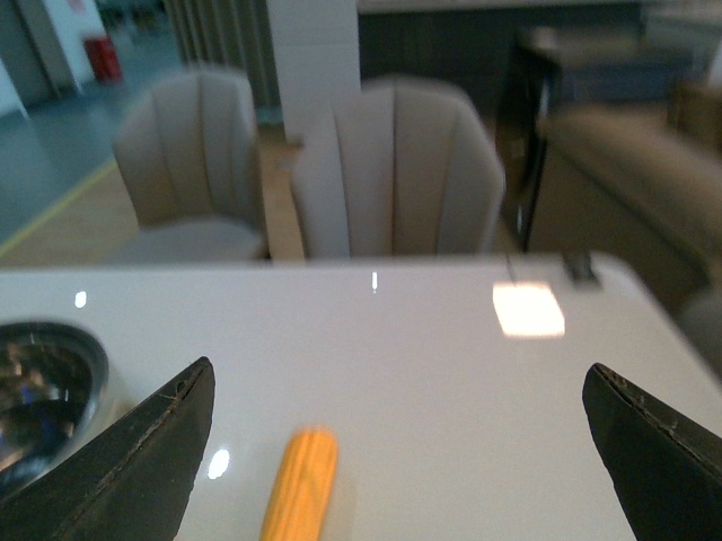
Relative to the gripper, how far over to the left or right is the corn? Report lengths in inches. Left by 2.1 inches.
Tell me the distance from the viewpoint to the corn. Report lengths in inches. ~14.0 inches.
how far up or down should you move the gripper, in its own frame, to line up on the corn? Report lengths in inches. Down by 9.7 inches.
